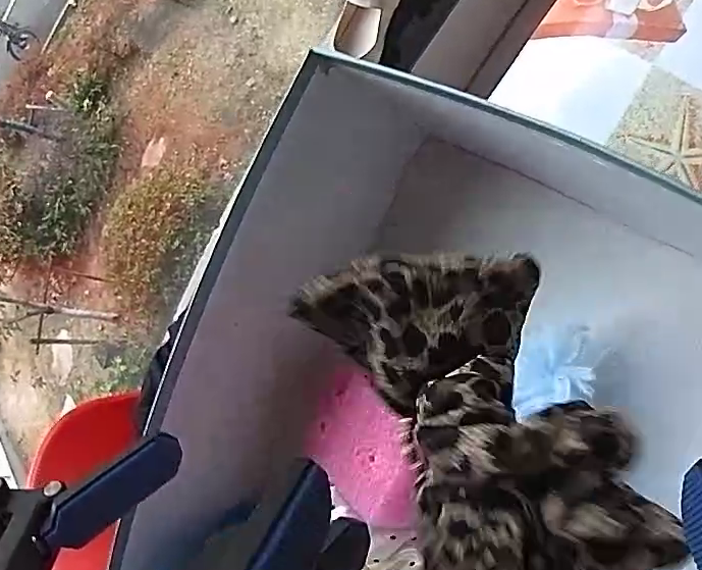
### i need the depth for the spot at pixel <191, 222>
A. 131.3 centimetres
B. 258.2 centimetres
A

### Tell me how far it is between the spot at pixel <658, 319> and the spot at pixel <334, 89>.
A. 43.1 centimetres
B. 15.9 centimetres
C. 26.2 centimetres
B

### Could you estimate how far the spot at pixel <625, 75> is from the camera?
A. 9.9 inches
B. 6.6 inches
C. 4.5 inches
A

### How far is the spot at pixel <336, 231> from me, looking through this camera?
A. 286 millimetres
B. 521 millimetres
A

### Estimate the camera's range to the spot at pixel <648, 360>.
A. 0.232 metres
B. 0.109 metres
A

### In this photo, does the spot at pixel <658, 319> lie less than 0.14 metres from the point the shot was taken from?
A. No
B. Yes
A

